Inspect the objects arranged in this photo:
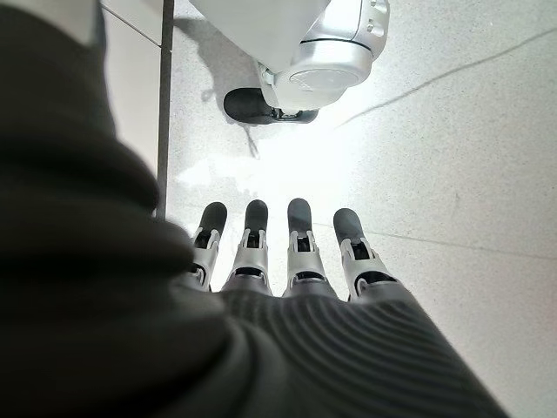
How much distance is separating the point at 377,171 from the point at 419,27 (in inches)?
9.90

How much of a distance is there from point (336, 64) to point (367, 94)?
1.050ft

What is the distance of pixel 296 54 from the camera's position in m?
0.206

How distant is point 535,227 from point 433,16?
0.428m

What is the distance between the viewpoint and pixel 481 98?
0.447 meters

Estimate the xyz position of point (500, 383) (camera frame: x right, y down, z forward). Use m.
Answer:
(0.551, 0.387, 0.560)

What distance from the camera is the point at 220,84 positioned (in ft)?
1.662

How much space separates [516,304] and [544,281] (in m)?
0.068

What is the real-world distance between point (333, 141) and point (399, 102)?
0.130m

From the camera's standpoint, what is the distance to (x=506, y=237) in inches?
19.11

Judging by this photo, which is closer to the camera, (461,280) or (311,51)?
(311,51)

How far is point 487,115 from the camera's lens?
1.475 ft

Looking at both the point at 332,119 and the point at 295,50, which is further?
the point at 332,119

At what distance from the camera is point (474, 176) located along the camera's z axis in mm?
471

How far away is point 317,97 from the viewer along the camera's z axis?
295 millimetres

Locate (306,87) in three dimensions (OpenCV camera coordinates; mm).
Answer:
(52, -126, 264)

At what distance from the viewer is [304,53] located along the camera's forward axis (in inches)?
8.08

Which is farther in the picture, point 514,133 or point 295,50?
point 514,133

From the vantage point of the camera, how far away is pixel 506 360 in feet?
1.787

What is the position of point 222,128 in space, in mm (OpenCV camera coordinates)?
(-67, -168, 526)

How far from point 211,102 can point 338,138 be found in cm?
26.1
